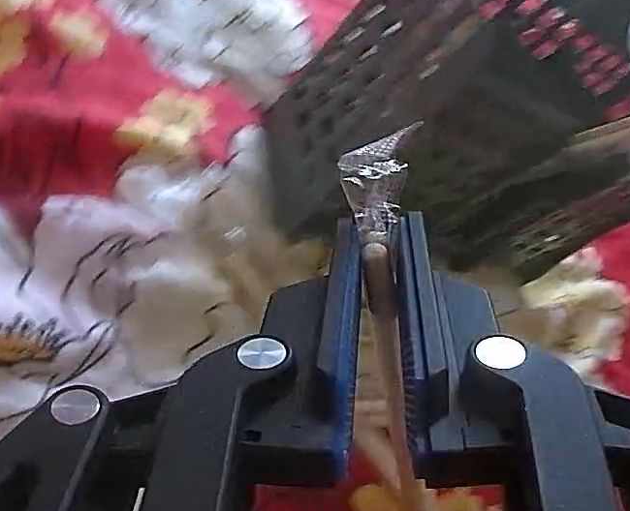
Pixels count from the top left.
Of the two, the surface at (592,287) and the surface at (237,143), the one nearest the camera is the surface at (237,143).
Of the two, the surface at (411,98) and the surface at (481,392), the one nearest the camera is the surface at (481,392).
Of the two, the surface at (190,359) and the surface at (394,281), the one nearest the camera is the surface at (394,281).
The range from the camera to the surface at (47,215) is 6.9 in.
The surface at (237,143) and the surface at (411,98) sit about 3.3 in from each other.
A string stretched from the surface at (394,281) to the surface at (47,215) would measure 4.7 in.
The surface at (592,287) lies at a distance from the surface at (190,359) of about 10.5 in.
